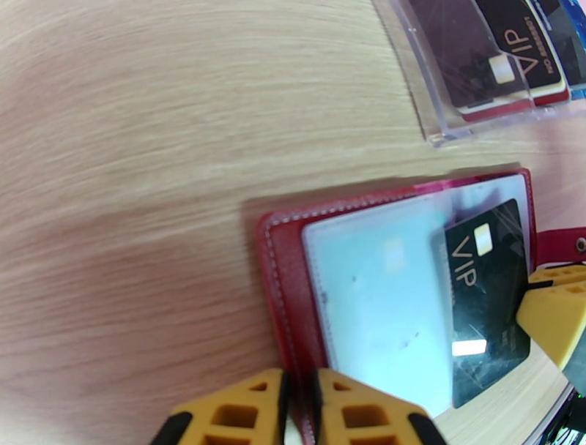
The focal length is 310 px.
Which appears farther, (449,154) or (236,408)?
(449,154)

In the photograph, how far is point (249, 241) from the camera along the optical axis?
9.0 centimetres

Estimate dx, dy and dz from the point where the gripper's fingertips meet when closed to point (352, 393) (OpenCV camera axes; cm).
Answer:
(1.3, -0.5, -1.8)

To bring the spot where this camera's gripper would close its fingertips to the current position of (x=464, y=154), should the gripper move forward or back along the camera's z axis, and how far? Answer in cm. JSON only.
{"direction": "forward", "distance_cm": 3.0}

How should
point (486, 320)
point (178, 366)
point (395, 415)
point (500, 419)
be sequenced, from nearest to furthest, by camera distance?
point (395, 415) → point (178, 366) → point (486, 320) → point (500, 419)

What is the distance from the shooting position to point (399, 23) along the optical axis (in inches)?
4.10

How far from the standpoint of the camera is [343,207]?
0.095 meters

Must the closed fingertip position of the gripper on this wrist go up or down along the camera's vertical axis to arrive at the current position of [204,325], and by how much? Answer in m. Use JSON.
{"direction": "up", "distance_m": 0.020}

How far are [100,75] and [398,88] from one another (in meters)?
0.108

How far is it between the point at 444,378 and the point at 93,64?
17.7cm

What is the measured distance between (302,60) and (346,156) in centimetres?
3.7

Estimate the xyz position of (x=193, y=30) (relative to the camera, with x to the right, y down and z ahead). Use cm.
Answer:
(-3.4, -6.5, 8.1)

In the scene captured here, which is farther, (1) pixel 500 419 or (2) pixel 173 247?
(1) pixel 500 419

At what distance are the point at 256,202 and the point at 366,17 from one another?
0.300ft

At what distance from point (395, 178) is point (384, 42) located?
5.9cm

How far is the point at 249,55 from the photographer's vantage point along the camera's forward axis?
0.288 ft

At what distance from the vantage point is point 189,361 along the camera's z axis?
83 mm

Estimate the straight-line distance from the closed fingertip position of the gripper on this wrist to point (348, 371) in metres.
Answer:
0.015

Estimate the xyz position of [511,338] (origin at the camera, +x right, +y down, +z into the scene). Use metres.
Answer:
(0.103, 0.053, 0.111)

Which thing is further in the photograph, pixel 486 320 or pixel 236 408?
pixel 486 320

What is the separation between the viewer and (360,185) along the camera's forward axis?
102mm

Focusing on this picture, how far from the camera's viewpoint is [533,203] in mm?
139

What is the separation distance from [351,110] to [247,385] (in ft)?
0.307

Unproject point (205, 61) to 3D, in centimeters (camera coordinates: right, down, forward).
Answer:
(-2.9, -5.3, 8.3)

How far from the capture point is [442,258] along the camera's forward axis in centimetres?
10.3

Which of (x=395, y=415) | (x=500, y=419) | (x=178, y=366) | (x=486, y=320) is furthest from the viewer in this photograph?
(x=500, y=419)

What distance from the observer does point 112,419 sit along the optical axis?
7.3 cm
